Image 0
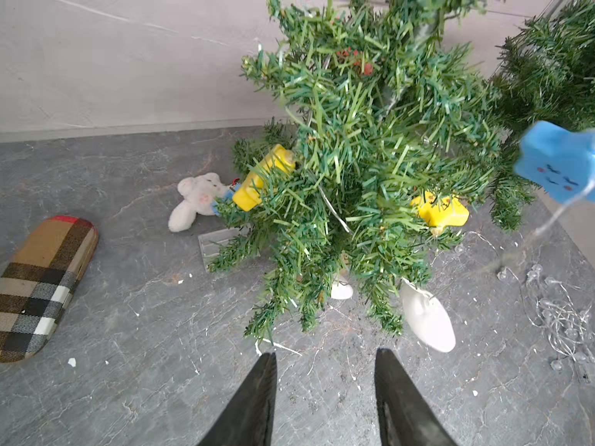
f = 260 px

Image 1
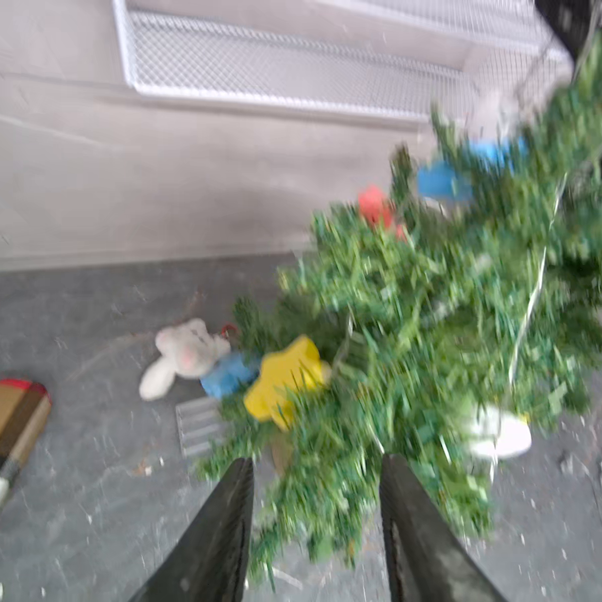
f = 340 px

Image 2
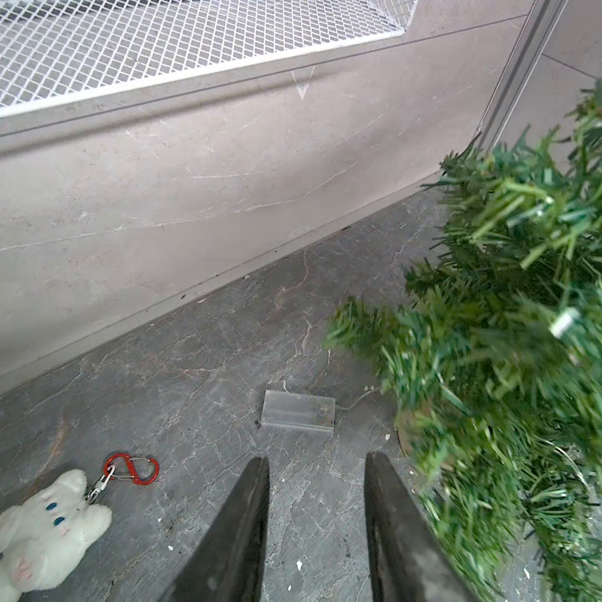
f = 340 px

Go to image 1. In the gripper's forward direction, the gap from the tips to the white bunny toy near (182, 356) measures 25.8 centimetres.
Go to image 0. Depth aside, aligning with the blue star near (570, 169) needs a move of 14.0 centimetres right and 4.6 centimetres up.
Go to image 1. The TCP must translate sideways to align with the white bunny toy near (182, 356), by 15.9 centimetres left.
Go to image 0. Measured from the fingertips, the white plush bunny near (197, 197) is 35.9 centimetres away.
